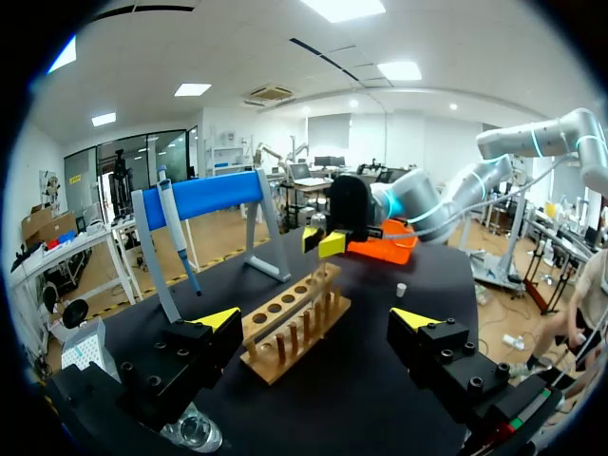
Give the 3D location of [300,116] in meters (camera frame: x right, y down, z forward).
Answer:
(-0.432, -3.834, 5.541)

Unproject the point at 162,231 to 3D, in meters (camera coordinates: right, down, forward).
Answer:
(-2.825, -0.120, 2.994)

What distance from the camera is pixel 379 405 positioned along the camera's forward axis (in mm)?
198

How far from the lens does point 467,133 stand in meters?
3.301

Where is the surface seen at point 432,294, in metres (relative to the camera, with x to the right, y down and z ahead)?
(0.294, 0.143, 0.427)

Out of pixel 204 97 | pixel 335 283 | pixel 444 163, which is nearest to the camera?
pixel 335 283

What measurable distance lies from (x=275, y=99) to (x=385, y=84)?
8.143 feet

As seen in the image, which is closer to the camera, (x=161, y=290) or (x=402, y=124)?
(x=161, y=290)

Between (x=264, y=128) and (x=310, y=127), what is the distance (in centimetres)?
165.0

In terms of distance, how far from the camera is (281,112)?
16.083ft

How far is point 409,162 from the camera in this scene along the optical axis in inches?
175.88

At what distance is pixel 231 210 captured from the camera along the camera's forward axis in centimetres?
416.3

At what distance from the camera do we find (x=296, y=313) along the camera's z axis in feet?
1.202

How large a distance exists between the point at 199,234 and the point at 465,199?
3318mm

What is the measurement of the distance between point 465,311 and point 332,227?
1.233 feet

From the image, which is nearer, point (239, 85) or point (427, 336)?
point (427, 336)

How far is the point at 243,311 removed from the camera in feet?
1.271

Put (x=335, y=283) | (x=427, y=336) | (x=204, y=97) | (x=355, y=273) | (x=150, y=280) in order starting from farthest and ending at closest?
(x=204, y=97) > (x=150, y=280) > (x=355, y=273) > (x=335, y=283) > (x=427, y=336)

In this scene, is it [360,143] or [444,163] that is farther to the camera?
[360,143]

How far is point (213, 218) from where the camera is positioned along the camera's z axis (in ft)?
12.011

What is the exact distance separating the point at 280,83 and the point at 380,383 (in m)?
4.189

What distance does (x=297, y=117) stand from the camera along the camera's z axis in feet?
18.416

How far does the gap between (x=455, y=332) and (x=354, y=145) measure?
5927 millimetres
